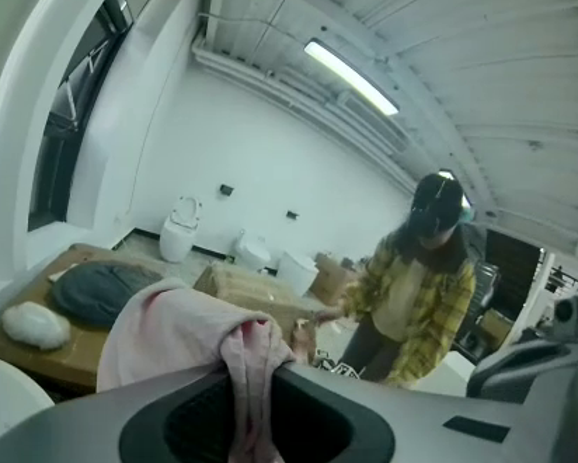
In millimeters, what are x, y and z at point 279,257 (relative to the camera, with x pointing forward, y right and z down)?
(3758, -155, 459)

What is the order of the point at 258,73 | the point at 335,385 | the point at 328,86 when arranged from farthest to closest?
the point at 328,86 > the point at 258,73 > the point at 335,385

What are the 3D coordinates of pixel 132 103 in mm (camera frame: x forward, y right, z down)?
(1252, -1135, -1041)

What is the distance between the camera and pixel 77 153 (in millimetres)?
1051

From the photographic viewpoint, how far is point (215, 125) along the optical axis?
2.83 metres

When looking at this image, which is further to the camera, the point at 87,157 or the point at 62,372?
the point at 87,157

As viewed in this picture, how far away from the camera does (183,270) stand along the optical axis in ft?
7.56

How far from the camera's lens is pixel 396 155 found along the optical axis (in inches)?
144.67

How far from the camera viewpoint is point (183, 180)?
2.79 m

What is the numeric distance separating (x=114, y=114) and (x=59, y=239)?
96.5cm

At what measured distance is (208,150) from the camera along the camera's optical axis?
2.87 m

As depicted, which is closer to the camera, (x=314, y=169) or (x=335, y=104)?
(x=335, y=104)

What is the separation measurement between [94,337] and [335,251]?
13.532 ft

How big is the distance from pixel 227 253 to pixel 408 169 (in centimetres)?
371.9

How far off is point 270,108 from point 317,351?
3.34 metres

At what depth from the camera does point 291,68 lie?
2652 mm

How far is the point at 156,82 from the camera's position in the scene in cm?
155.0
